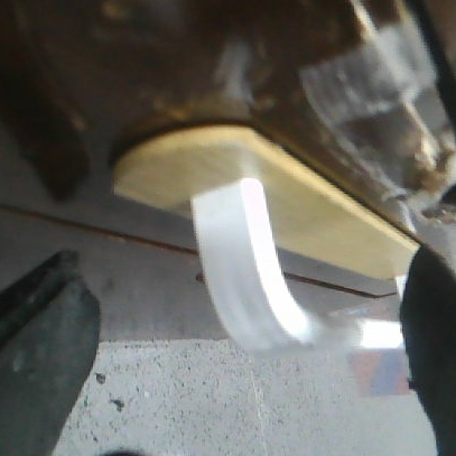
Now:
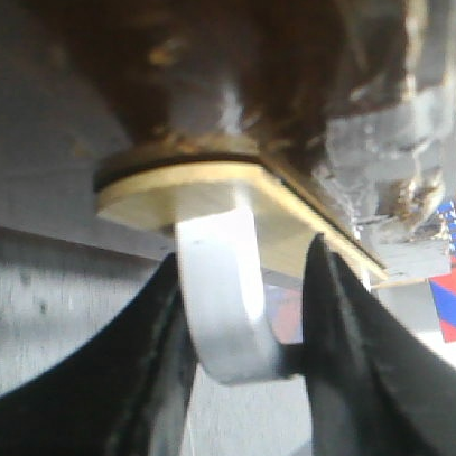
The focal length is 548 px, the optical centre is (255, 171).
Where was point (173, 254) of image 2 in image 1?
on the gripper
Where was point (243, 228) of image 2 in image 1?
moved
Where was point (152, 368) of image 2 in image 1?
on the gripper
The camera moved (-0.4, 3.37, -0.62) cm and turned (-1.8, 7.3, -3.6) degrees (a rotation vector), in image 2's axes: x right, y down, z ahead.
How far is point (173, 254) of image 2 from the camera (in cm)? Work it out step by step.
In image 1: it moves with the camera, so can't triangulate
Estimated depth: about 11.7 cm
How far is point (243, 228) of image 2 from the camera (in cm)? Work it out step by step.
In image 1: it moved, so can't triangulate
Estimated depth: about 10.1 cm
